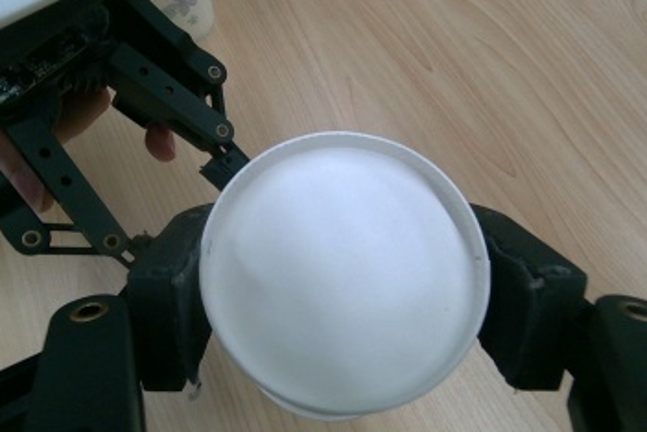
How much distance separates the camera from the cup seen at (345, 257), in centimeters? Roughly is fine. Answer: 8
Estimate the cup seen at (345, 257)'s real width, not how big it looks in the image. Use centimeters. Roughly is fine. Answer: 5
